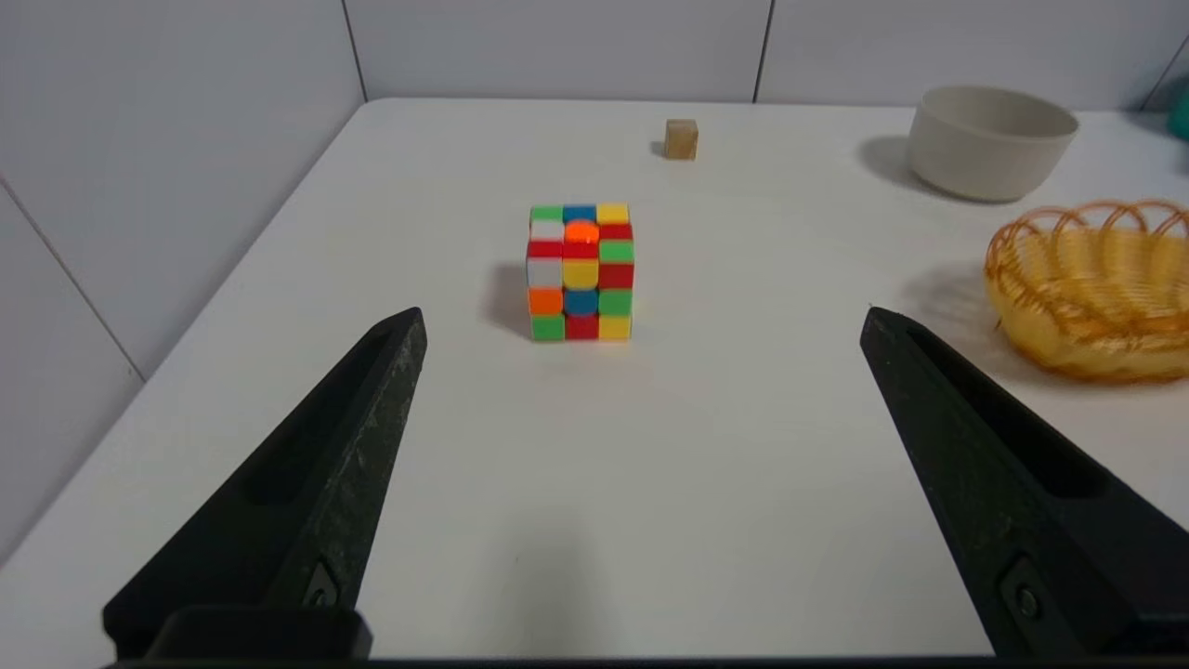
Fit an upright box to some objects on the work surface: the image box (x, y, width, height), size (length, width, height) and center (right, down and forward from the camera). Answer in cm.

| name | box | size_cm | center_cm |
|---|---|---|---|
| green object | [531, 315, 34, 26] | [1.8, 0.4, 1.5] | [-2.5, -0.1, 33.3] |

